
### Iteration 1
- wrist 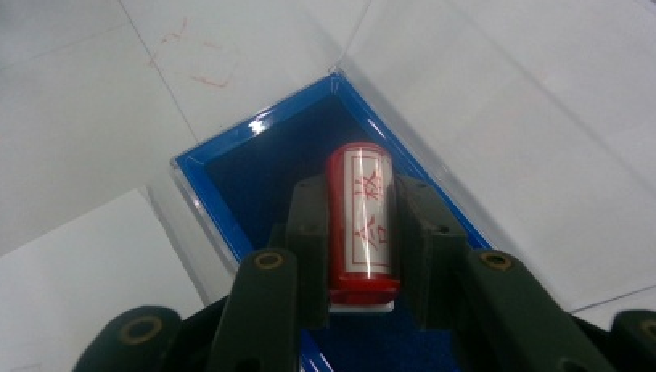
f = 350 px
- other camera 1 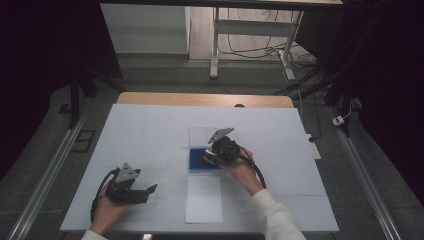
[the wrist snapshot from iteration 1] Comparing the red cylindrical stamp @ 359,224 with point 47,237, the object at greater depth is point 47,237.

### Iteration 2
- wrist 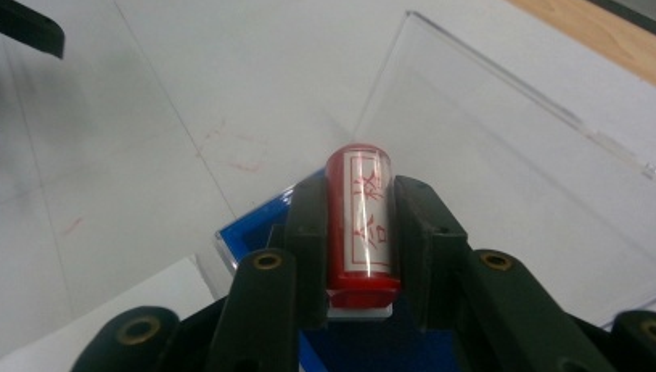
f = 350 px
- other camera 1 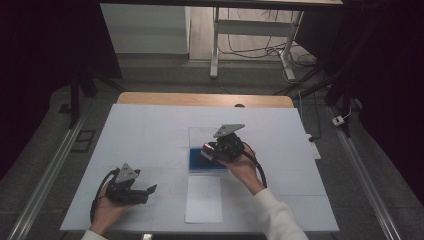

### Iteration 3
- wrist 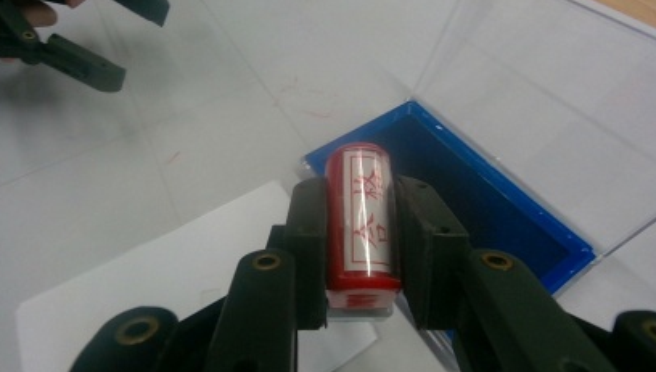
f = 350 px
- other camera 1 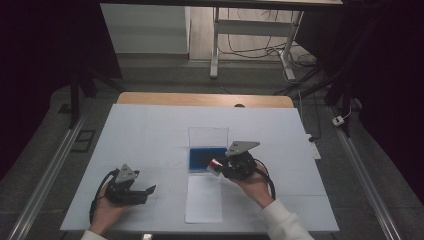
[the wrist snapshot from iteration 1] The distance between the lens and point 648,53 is 20 centimetres.
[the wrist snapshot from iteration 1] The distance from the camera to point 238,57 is 18 centimetres.
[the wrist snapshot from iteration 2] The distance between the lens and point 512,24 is 30 centimetres.
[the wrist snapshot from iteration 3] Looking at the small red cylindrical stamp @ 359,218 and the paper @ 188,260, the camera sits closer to the small red cylindrical stamp.
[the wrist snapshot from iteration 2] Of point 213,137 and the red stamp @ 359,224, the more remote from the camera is point 213,137.
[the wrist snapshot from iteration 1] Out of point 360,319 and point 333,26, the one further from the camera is point 333,26.
